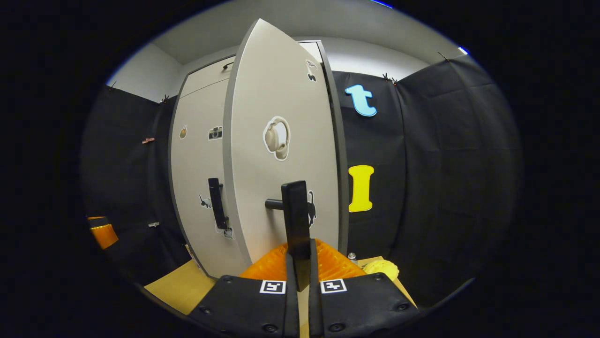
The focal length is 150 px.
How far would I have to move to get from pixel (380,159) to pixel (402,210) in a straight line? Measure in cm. 34.7 cm
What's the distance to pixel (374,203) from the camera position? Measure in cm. 67.0 cm
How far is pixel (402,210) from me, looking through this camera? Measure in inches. 26.1 in
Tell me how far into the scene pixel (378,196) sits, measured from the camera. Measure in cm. 66.9 cm
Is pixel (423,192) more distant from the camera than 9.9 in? yep
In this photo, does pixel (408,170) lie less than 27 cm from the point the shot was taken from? nope
